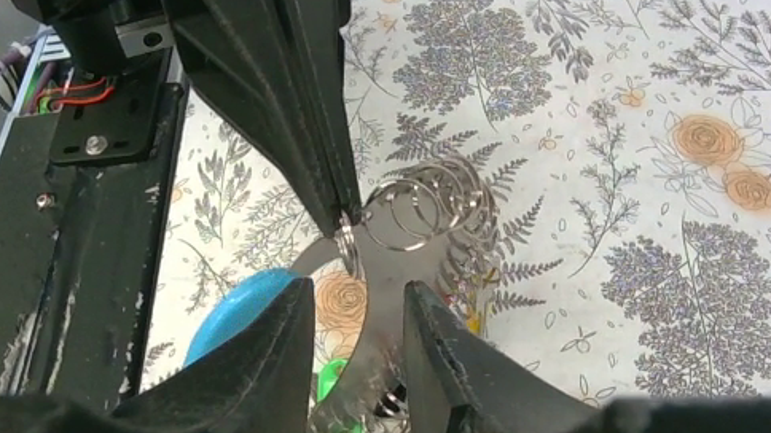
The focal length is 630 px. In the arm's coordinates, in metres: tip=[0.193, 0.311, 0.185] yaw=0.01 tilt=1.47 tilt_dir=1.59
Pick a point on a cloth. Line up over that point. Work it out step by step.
Cloth: at (618, 19)
Going straight down, the gripper lands at: (378, 373)
Gap right in the picture ≈ 0.164 m
Gap up in the picture ≈ 0.292 m
Picture right, in the arm's axes = (cos(yaw), sin(yaw)) = (cos(0.01), sin(0.01)) = (1.000, 0.010)
Picture up, in the arm's axes = (-sin(yaw), cos(yaw)) = (-0.010, 1.000)
Move = gap right · picture right + gap up · picture up = 0.164 · (1.000, 0.010) + 0.292 · (-0.010, 1.000) = (0.161, 0.294) m
Target = tip + move = (0.193, 0.311) + (0.161, 0.294) = (0.354, 0.605) m
Length of the move = √(0.161² + 0.294²) = 0.335 m
Lined up already (within 0.02 m)? 0.335 ≥ 0.02, so no
